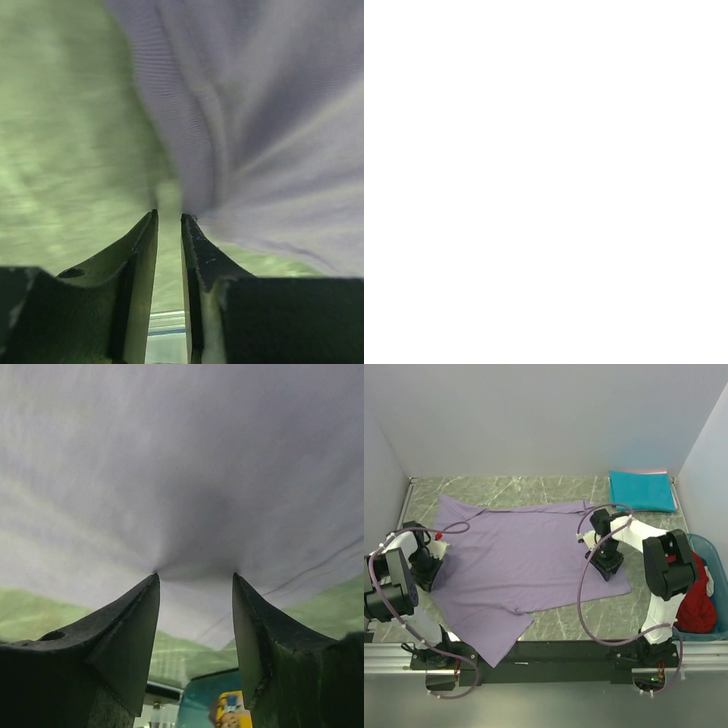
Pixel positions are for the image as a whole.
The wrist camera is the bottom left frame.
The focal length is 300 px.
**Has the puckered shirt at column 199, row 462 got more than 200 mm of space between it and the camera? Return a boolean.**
false

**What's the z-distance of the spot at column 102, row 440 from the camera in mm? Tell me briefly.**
Depth: 96 mm.

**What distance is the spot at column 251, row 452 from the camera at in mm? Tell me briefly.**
Somewhere near 93 mm.

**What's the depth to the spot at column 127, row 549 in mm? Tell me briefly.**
Maybe 142 mm.

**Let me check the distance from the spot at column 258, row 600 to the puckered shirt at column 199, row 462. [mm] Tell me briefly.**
53 mm

